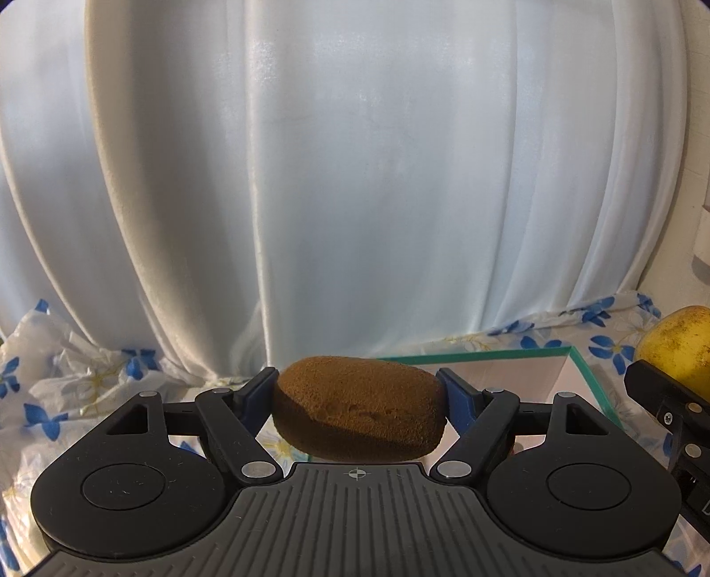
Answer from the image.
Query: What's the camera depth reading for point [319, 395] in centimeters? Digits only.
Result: 11.2
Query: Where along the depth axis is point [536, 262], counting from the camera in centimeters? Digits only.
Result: 43.4
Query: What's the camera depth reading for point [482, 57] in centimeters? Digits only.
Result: 26.6
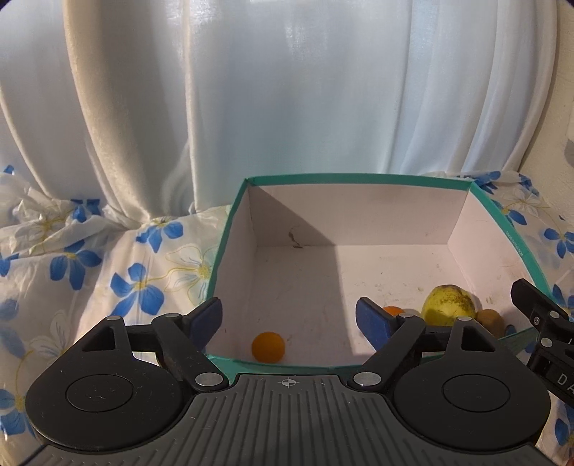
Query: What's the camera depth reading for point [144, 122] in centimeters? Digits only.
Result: 29.3
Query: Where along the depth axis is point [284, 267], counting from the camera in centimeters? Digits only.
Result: 32.9
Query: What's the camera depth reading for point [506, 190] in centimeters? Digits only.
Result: 44.8
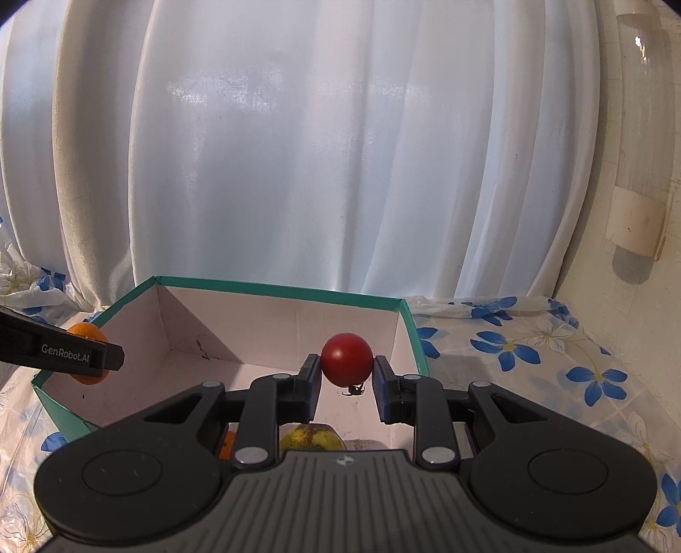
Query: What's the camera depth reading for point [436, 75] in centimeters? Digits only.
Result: 33.0
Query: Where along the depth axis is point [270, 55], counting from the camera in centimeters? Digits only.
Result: 30.1
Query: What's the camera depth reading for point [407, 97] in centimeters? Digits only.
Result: 34.7
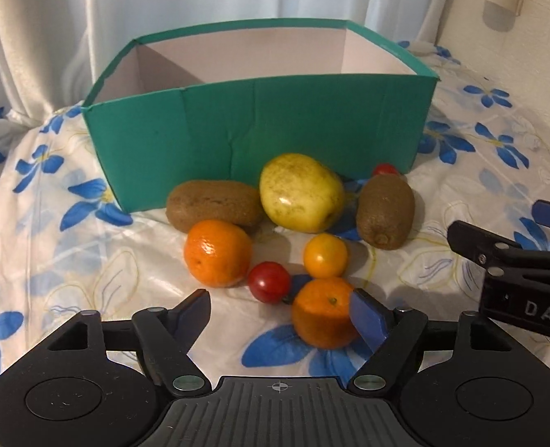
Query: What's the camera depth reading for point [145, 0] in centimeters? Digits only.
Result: 32.6
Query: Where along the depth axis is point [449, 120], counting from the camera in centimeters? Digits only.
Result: 36.9
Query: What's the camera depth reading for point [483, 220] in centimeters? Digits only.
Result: 24.8
